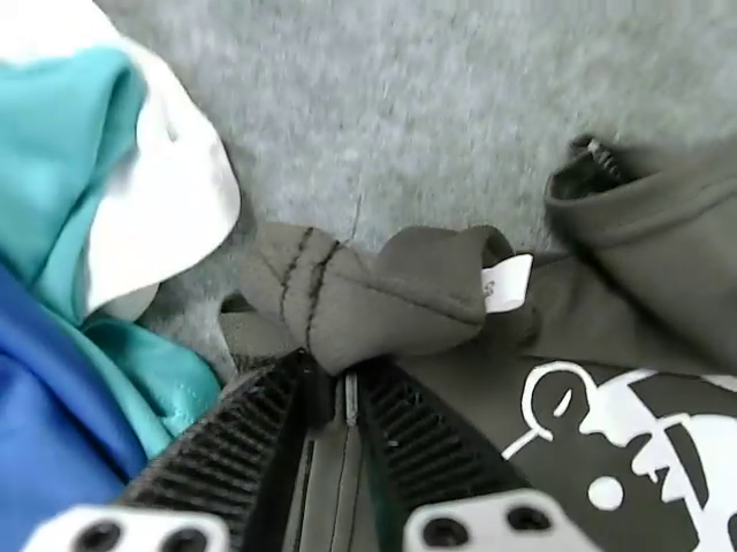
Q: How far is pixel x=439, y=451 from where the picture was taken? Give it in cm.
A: The depth is 9.1cm.
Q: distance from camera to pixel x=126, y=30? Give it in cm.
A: It's about 17.4cm away.
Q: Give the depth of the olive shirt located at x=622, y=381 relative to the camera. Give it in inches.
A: Maybe 6.2in.
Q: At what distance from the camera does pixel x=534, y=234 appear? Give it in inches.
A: The depth is 6.9in.
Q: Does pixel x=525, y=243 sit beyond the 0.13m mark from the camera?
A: yes
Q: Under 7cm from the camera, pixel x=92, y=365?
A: no
